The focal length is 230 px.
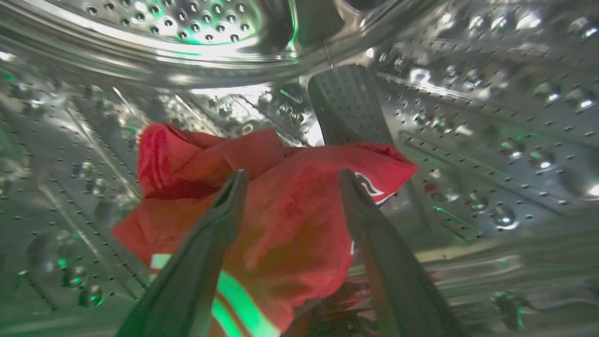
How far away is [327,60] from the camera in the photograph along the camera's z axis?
293mm

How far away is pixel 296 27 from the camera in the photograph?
0.873 feet

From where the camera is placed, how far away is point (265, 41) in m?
0.274
